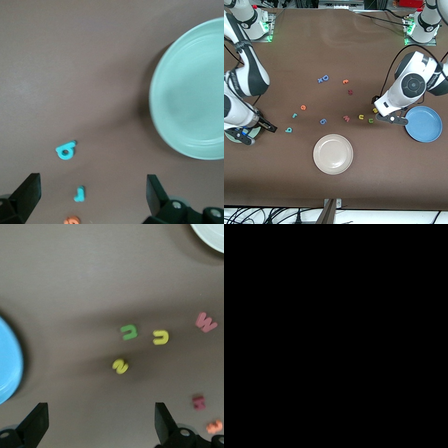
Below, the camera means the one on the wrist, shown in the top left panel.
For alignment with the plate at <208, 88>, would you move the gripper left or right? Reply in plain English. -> Aligning the TCP with the plate at <208, 88> requires a shift to the right.
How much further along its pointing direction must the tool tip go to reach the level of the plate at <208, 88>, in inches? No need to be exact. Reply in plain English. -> Projected onto the approach axis, the distance from the fingertips to the plate at <208, 88> comes to 5 in.
